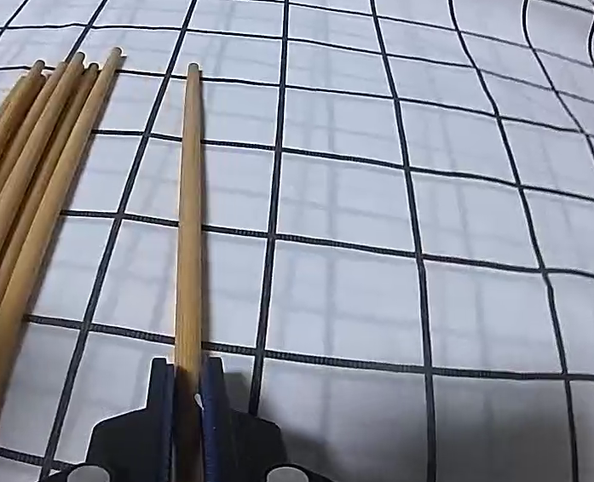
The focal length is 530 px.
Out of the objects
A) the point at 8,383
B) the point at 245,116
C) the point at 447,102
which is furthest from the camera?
the point at 447,102

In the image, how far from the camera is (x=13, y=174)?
15.4 cm

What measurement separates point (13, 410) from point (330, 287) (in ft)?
0.304

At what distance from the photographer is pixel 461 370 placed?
13.9 cm

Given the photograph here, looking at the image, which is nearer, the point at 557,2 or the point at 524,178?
the point at 524,178

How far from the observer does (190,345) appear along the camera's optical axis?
129mm

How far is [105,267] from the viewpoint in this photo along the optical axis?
143 mm

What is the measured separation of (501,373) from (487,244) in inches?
1.82

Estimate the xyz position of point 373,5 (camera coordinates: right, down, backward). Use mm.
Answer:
(46, -126, -263)

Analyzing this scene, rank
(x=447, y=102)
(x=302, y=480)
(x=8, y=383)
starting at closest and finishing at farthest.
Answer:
1. (x=302, y=480)
2. (x=8, y=383)
3. (x=447, y=102)

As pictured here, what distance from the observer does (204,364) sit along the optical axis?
0.395 feet

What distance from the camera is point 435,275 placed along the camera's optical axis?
0.158 m

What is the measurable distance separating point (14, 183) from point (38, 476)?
0.314 feet

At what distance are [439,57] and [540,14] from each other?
92mm

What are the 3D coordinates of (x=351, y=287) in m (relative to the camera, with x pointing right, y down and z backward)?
(0.016, 0.013, -0.151)

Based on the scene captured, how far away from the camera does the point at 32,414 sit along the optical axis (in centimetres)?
11.3

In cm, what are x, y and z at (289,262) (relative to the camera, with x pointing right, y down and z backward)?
(-0.2, 0.6, -15.4)

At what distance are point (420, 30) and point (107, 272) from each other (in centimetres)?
20.5

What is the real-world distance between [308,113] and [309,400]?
0.112m

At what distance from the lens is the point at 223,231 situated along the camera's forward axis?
0.515 feet

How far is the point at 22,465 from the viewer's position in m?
0.104

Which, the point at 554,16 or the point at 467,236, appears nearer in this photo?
the point at 467,236

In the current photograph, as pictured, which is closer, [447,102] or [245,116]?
[245,116]
